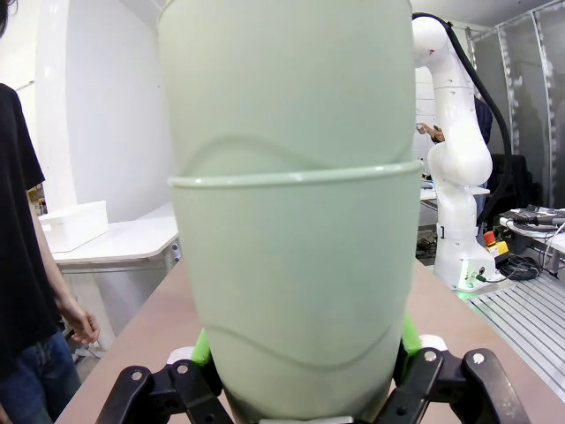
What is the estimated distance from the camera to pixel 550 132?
97.84 inches

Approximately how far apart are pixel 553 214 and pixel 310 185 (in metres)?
1.36

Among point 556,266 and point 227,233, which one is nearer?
point 227,233

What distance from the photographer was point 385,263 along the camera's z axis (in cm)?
7.7

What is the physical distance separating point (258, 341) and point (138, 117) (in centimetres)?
302.4

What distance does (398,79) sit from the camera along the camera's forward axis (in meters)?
0.07

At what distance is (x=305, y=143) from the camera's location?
0.211ft

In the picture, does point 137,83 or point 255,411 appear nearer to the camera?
point 255,411

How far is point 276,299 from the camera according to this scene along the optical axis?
0.246ft

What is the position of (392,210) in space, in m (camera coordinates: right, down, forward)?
(0.026, -0.002, 0.073)

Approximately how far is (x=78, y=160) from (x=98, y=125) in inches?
15.23

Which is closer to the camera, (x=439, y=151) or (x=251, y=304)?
(x=251, y=304)

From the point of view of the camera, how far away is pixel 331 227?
0.07 metres

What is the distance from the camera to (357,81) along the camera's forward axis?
6.3 cm

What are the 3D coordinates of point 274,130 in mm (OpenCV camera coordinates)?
(-2, -18, 64)

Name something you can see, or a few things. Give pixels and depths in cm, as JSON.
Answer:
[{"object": "cups", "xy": [291, 266], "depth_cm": 7.1}]

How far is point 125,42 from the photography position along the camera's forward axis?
7.592 ft
